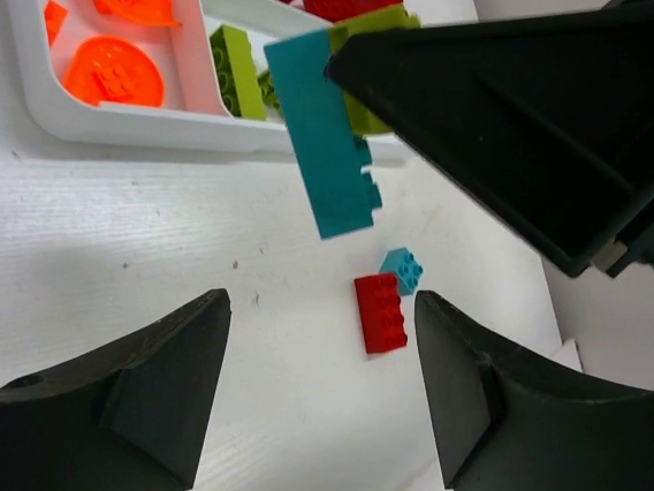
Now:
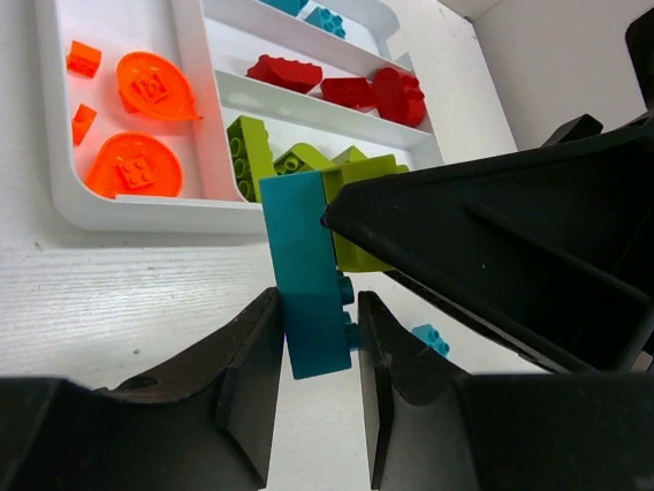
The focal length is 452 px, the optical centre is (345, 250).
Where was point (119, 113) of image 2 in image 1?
[91, 14]
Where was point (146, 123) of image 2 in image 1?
[122, 27]
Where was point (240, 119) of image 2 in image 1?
[222, 28]
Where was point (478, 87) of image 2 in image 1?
[461, 9]
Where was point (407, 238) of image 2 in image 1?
moved
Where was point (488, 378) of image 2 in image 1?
on the gripper
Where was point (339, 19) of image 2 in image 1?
out of view
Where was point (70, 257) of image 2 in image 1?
[51, 168]
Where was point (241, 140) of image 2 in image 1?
[223, 51]
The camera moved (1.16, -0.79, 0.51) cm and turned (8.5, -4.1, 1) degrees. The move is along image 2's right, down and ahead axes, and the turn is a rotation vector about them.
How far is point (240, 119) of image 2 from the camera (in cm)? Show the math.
In image 1: (222, 28)
Lens distortion: small
With the camera's turn undone = (222, 28) rotated by (-8.5, 4.1, -1) degrees = (259, 111)
Parallax in x = 259 - 240 = 19 px
Pixels from centre = 259 - 345 = -86 px
Depth = (focal length × move right - pixels from centre × move ahead) / parallax = (452 × 1.16 - (-86) × 0.51) / 19 = (524.32 - (-43.86)) / 19 = 568.18 / 19 = 29.9 cm
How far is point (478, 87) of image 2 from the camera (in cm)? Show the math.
In image 1: (461, 9)
Lens distortion: small
With the camera's turn undone = (461, 9) rotated by (-8.5, 4.1, -1) degrees = (484, 83)
Parallax in x = 484 - 478 = 6 px, too small to triangulate
Depth ≈ 71.4 cm
